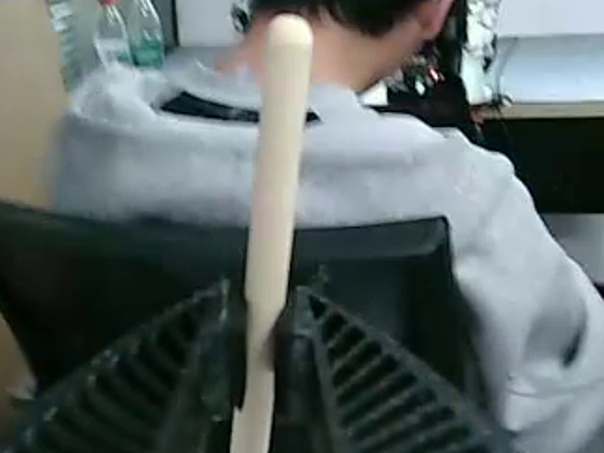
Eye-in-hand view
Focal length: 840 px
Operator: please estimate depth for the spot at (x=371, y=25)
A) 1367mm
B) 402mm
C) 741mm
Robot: C
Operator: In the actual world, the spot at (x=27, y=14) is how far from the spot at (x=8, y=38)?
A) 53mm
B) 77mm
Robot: B
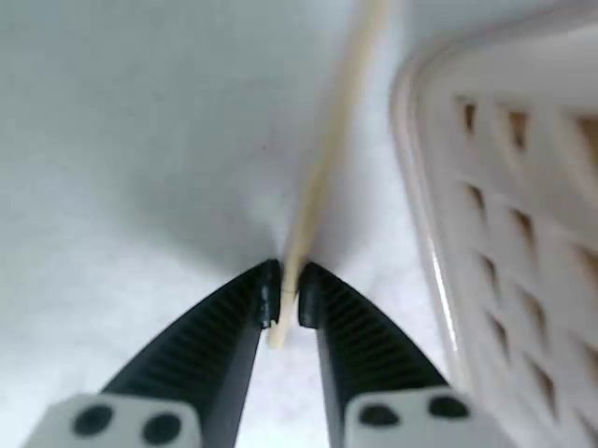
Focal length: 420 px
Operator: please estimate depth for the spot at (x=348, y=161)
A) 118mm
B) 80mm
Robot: A
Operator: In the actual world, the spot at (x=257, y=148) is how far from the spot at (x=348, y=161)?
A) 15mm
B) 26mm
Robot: B
